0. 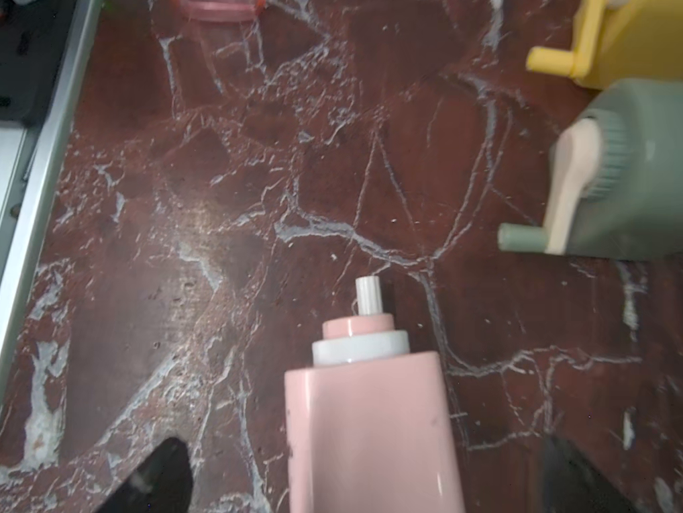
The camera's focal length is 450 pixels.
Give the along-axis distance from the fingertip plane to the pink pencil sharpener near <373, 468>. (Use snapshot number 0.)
About 2.7 cm.
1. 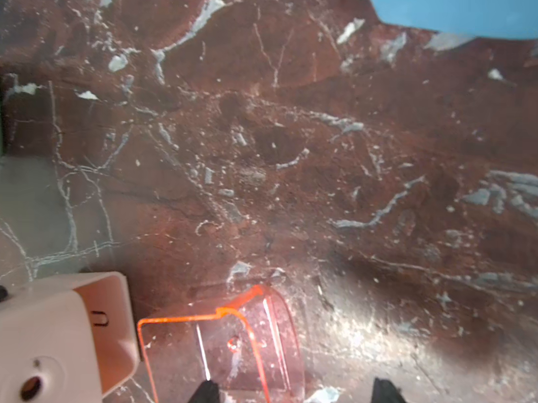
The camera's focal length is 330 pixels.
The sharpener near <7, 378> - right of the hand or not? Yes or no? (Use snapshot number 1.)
No.
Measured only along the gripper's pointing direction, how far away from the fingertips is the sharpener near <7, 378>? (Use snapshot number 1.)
About 1.8 cm.
